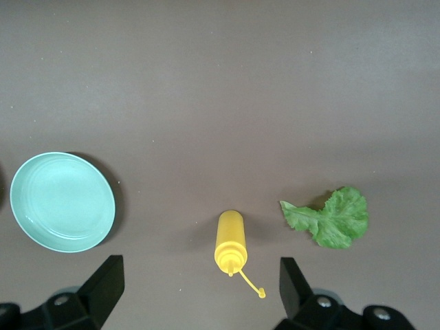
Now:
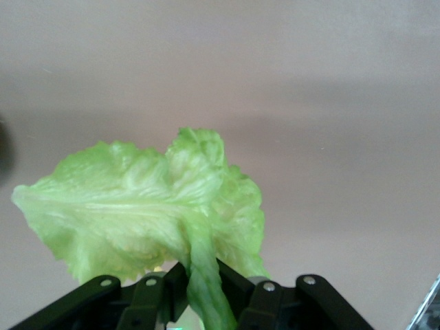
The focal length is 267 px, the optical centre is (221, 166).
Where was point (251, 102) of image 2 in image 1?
[306, 143]
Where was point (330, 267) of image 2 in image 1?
[413, 294]
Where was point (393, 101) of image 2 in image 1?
[427, 124]
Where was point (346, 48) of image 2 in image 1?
[375, 90]
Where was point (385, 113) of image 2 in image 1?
[423, 135]
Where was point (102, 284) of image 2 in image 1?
on the gripper
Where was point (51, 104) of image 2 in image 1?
[155, 166]
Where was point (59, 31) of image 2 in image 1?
[164, 114]
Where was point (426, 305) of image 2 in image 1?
out of view
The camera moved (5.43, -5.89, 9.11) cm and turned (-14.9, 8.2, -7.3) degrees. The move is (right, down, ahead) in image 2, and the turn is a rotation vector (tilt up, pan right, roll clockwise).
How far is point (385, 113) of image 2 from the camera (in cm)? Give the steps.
Match in image 1: (423, 135)
Lens distortion: small
Corrected for the turn = (423, 135) rotated by (14.9, -8.2, 7.3) degrees = (383, 91)
Disparity in y = 91 - 113 = -22 px
Pixels from centre = 91 - 166 = -75 px
Depth = (focal length * move down - pixels from centre * move ahead) / disparity = (267 * (-5.89) - (-75) * 9.11) / (-22) = (-1572.63 - (-683.25)) / (-22) = -889.38 / (-22) = 40.4 cm
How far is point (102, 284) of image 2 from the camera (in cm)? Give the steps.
Match in image 1: it moves with the camera, so can't triangulate
Estimated depth ~ 10.1 cm
